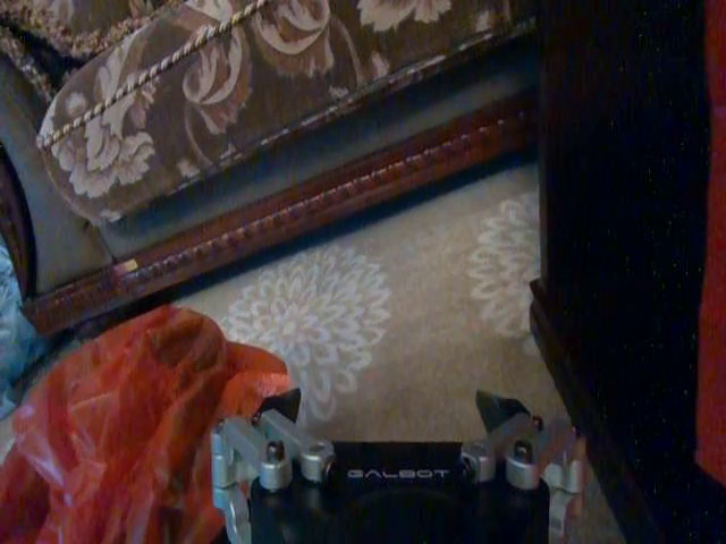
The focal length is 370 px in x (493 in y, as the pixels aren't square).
Estimate depth: point (338, 59). (Unit: cm) No need to be exact. Don't use digits. -> sixty-four centimetres
I'd like the distance from the camera to point (165, 466). (Unit: cm) No need to be exact. Don't use digits. -> twenty-eight centimetres
Estimate the camera's range to point (313, 146). (Unit: cm) No need to be exact. Don't use digits. -> seventy-nine centimetres
Depth reading at point (219, 393)? (Unit: cm) No need to be exact. Don't use digits. -> thirty-three centimetres
I'm checking: point (216, 308) further than 60 centimetres from the camera? (Y/N) -> Y
Answer this for the image: point (26, 479) closer to the camera than point (383, 83)? (Y/N) -> Y
